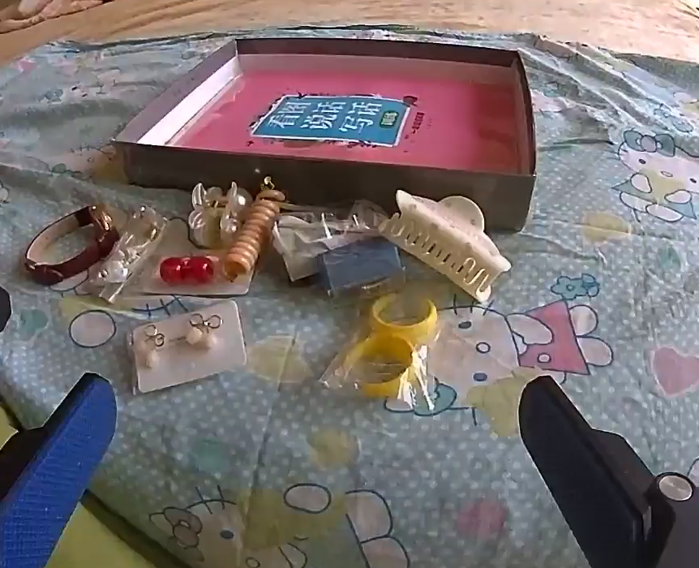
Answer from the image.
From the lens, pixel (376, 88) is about 447mm away.
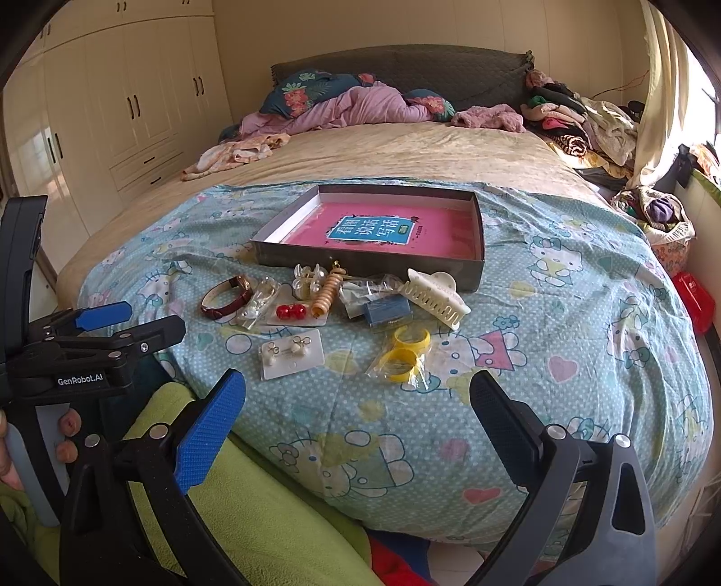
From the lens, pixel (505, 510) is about 160mm away.
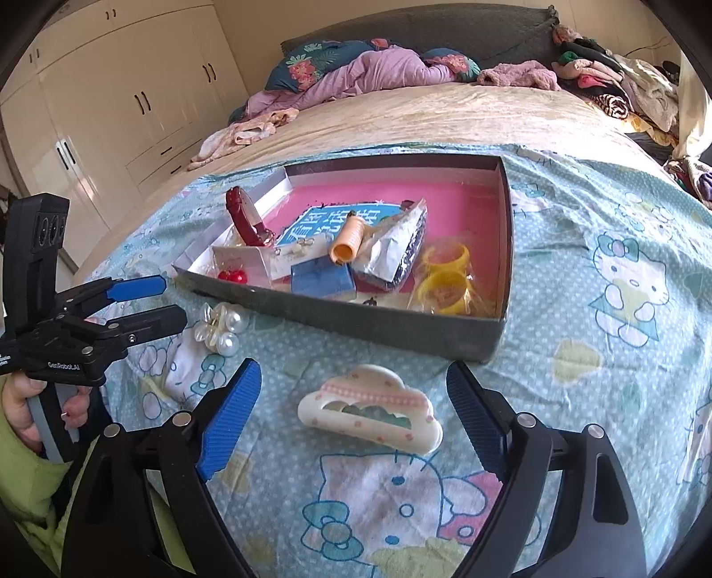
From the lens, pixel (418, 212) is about 186mm away.
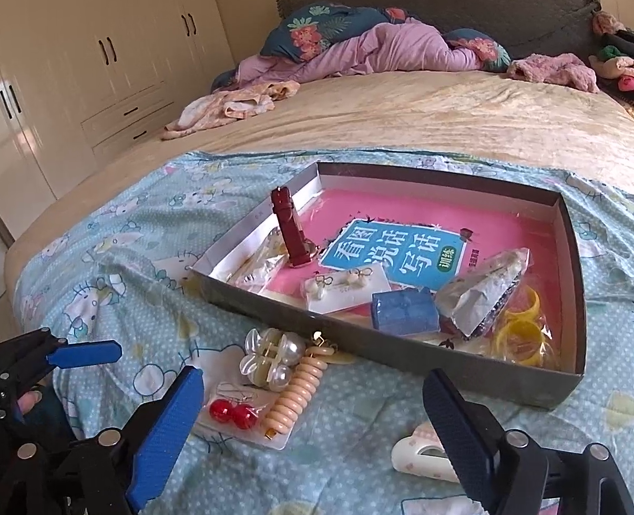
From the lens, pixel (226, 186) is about 500mm away.
